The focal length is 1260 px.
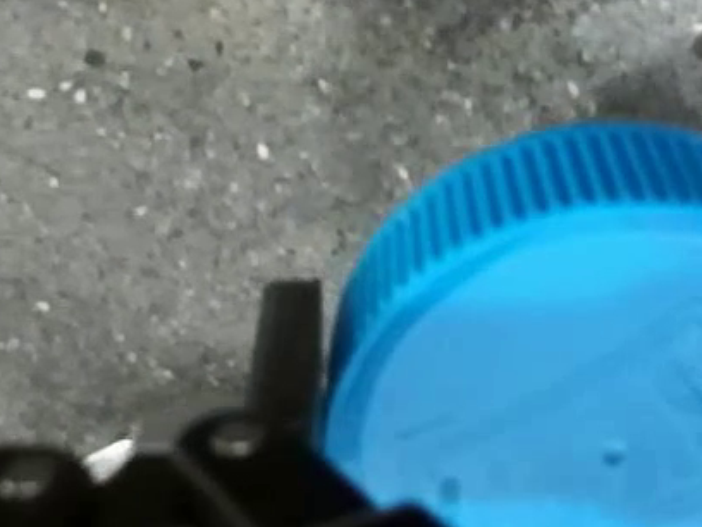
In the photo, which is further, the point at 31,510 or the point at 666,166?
the point at 666,166

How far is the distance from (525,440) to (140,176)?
9.3cm

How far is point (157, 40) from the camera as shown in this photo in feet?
0.68

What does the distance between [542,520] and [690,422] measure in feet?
0.07

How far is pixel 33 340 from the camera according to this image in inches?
9.45

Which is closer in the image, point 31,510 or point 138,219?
point 31,510

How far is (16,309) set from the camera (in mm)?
237

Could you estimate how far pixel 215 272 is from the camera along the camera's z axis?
0.23 m

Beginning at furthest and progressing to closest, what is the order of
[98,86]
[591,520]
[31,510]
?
[98,86] → [591,520] → [31,510]

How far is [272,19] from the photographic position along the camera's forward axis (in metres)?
0.20

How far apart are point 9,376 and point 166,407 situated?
31 mm

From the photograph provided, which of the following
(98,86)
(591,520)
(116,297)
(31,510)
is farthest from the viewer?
(116,297)

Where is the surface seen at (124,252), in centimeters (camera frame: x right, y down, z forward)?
(-4.1, -0.2, 22.7)

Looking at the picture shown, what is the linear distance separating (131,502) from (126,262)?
113 millimetres

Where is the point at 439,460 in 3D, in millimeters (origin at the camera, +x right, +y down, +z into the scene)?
(11, 24, 158)

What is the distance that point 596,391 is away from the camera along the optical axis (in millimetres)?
153

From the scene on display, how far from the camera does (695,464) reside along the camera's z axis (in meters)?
0.16

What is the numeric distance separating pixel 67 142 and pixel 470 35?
72 millimetres

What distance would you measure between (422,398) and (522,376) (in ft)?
0.04

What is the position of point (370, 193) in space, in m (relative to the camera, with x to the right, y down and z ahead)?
(0.003, -0.012, 0.214)

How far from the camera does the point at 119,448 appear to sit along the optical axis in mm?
243

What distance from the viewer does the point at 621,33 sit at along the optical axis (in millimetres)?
194

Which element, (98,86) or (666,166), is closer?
(666,166)
